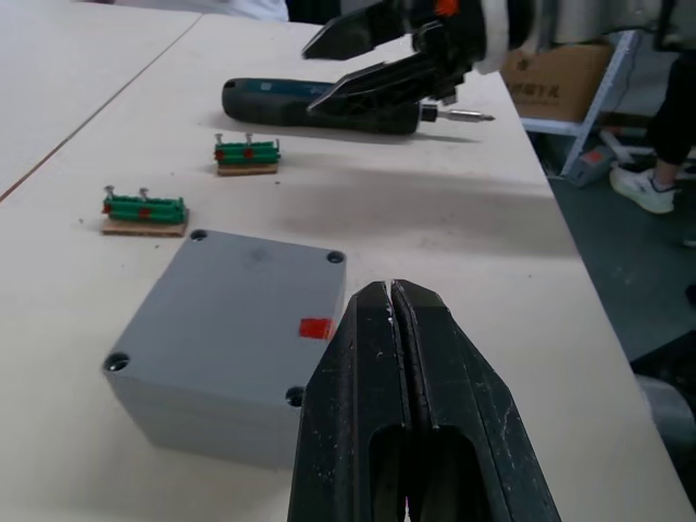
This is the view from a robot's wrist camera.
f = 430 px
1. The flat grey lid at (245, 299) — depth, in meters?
Maybe 0.168 m.
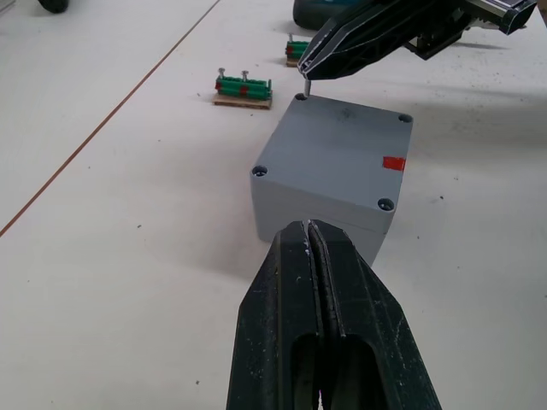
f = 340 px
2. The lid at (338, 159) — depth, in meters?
Maybe 0.175 m.
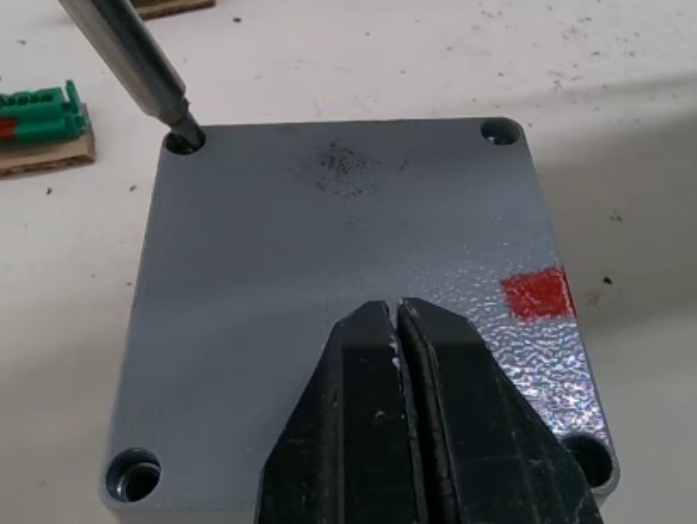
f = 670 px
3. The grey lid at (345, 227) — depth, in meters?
Maybe 0.120 m.
